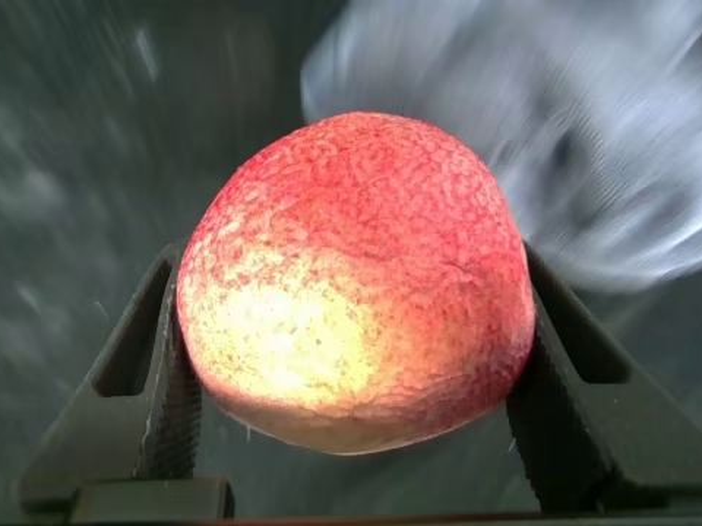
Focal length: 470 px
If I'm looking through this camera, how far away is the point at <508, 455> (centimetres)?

24.4 centimetres.

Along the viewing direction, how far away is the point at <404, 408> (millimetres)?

75 millimetres.

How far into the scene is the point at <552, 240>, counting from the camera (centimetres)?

21.5 centimetres.

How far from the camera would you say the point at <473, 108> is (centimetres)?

18.5 centimetres.

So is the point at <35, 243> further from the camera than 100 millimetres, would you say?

Yes.

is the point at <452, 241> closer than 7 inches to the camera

Yes.

